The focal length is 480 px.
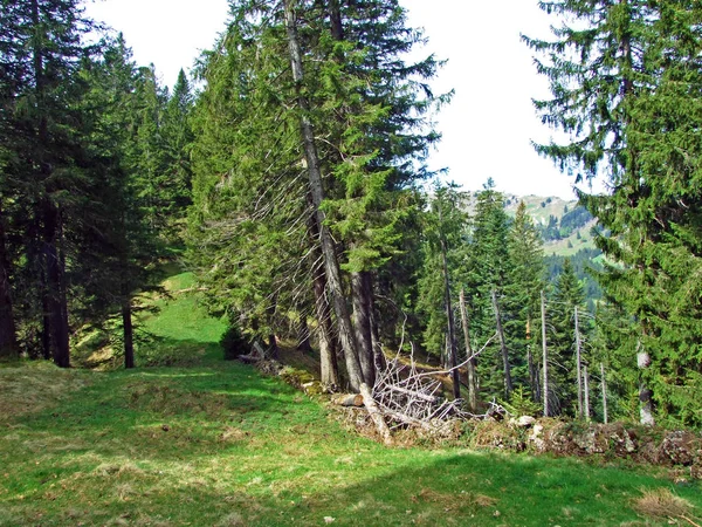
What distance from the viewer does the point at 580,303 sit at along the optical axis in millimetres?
49438

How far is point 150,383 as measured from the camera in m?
15.6

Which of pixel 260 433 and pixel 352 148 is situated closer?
pixel 260 433

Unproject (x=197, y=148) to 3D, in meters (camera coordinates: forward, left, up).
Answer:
(26.62, 8.59, 6.44)

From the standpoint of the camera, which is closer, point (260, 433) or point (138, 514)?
point (138, 514)

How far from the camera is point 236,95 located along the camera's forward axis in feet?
49.3

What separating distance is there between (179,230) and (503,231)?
2877 centimetres

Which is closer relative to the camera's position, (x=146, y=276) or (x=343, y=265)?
(x=343, y=265)

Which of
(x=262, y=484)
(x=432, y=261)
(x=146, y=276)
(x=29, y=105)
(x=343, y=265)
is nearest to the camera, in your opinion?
(x=262, y=484)

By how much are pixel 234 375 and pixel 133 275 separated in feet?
23.0

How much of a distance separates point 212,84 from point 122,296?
35.1 feet

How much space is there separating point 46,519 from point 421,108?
51.7 feet

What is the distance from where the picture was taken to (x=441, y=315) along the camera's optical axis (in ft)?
144

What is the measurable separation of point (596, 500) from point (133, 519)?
7.46 meters

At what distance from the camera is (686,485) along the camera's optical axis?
29.8ft

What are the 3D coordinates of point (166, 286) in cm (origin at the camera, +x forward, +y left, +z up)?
(3944, 1525, -189)

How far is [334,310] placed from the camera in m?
15.7

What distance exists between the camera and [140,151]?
45562 millimetres

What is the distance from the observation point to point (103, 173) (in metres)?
20.5

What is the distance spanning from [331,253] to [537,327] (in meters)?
33.1

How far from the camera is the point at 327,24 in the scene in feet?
55.0

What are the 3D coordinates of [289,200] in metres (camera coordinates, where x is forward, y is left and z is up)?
(15.61, 2.01, 2.05)

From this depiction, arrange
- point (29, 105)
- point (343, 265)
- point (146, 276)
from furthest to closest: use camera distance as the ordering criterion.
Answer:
point (146, 276) → point (29, 105) → point (343, 265)
